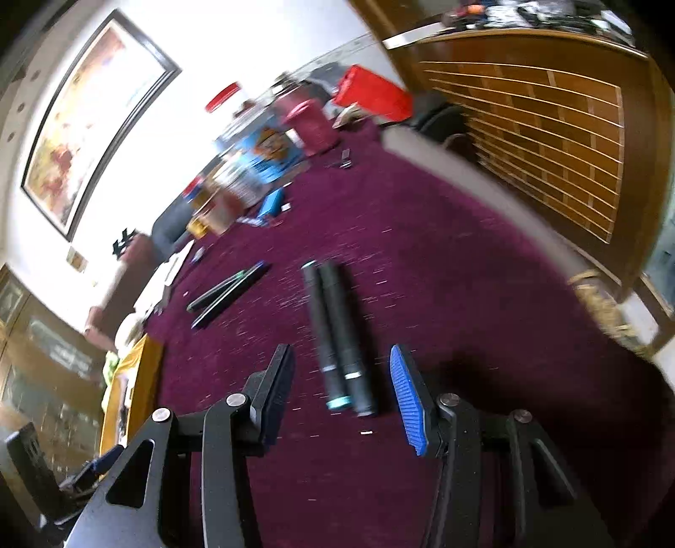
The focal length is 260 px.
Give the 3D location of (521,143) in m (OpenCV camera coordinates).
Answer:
(0.624, -0.489, 0.626)

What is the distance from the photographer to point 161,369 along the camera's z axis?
35.6cm

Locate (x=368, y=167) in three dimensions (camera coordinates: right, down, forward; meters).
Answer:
(0.036, -0.148, 0.302)

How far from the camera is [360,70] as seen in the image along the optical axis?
31.93 inches

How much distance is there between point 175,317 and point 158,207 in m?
1.736

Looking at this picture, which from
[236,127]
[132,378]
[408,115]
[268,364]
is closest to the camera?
[268,364]

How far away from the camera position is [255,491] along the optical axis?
150 millimetres

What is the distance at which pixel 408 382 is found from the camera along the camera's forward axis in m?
0.088

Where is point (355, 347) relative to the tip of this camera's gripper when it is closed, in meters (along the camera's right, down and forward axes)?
(0.010, 0.006, 0.043)

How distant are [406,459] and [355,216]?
238mm

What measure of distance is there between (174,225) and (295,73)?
130.8cm

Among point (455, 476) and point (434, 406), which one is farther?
point (434, 406)

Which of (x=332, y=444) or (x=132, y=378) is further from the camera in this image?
(x=132, y=378)

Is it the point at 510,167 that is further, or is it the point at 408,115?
the point at 408,115

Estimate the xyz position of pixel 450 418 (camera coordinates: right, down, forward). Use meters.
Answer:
(0.035, 0.042, 0.068)

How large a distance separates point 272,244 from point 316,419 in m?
0.255

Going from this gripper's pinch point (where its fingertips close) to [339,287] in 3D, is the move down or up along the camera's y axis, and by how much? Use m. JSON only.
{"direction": "up", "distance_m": 0.035}

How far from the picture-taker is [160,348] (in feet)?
1.259

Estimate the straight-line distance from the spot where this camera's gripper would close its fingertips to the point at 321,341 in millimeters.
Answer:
62

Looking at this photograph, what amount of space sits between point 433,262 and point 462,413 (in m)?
0.137

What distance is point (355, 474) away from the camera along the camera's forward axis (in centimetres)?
12.9

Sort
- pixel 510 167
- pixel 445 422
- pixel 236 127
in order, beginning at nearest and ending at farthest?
1. pixel 445 422
2. pixel 236 127
3. pixel 510 167

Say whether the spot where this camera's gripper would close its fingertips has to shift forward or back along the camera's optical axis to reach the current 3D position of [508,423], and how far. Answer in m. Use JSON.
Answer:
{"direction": "back", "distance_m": 0.066}

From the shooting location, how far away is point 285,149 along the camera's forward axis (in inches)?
16.38

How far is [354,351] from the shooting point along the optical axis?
0.561 ft

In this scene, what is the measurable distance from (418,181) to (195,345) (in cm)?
35.0

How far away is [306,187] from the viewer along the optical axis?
40.5 cm
